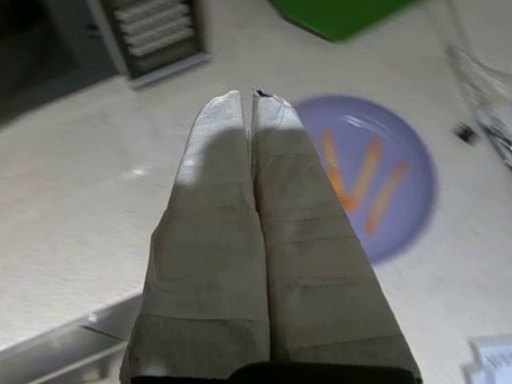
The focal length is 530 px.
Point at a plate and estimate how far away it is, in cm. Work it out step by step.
Location: (377, 163)
Edges: (344, 95), (414, 239)
Size in the image = sqrt((414 - 344)**2 + (239 - 95)**2) = 160 px
True size ~ 17.4 cm
Depth = focal length * true size / size in the image = 530 * 17.4 / 160 = 57.6 cm
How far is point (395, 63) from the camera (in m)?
0.621
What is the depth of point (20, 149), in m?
0.656
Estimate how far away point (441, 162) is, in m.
0.572
